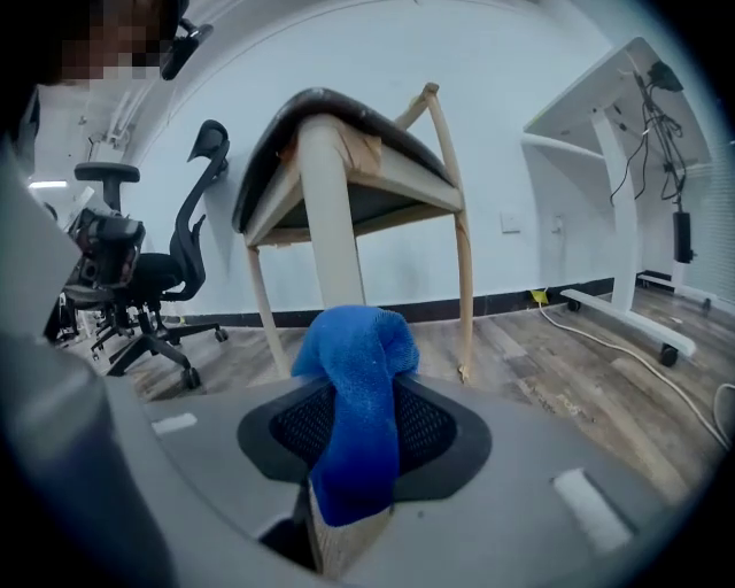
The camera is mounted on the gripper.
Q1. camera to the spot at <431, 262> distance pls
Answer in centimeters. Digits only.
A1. 63.2

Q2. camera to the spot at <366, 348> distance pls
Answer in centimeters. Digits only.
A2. 9.1

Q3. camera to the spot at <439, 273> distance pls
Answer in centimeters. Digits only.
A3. 63.5

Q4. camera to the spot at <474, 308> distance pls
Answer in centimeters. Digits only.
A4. 62.8

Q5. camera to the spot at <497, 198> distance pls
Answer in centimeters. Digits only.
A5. 52.6

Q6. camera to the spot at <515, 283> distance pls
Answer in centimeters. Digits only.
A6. 57.8

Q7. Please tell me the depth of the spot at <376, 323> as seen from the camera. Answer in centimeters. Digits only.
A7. 9.7

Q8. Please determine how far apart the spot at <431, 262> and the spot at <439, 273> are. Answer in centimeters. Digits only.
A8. 5.4

